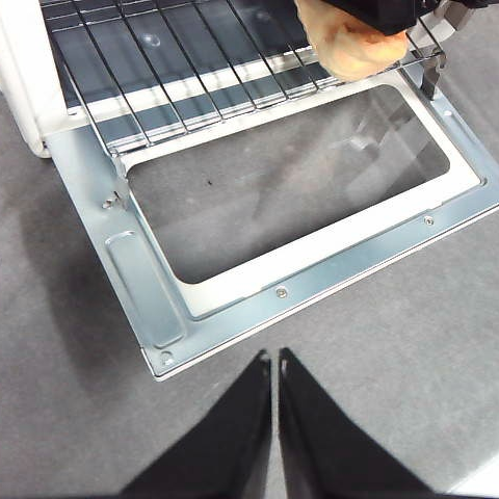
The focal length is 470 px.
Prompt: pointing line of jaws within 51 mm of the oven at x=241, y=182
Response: yes

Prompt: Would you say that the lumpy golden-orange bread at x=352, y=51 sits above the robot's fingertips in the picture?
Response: yes

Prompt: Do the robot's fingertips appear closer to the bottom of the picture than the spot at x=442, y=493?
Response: no

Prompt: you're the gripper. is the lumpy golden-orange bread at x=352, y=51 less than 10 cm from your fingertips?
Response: no

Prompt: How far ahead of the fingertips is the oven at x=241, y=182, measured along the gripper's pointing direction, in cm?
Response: 23.6

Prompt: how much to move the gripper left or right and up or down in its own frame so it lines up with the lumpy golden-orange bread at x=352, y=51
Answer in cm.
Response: right 4.5 and up 8.4

